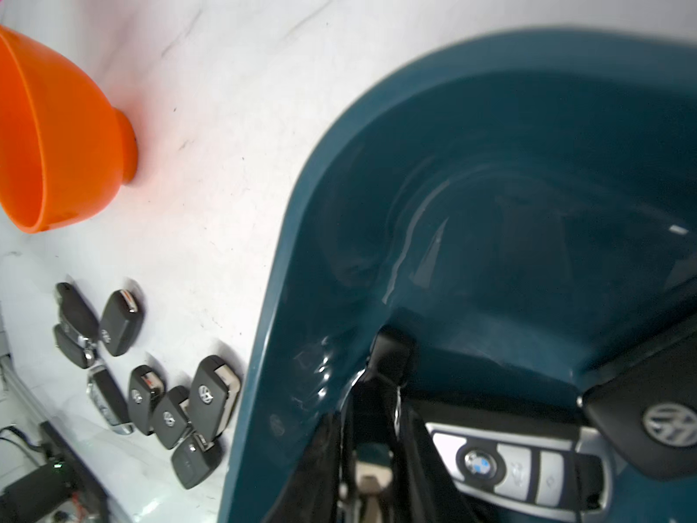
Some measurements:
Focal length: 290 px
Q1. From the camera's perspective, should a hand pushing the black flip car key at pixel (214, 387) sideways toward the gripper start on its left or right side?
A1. left

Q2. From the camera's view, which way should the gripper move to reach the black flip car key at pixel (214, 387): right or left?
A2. left

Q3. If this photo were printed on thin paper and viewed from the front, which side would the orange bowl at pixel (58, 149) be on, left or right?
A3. left

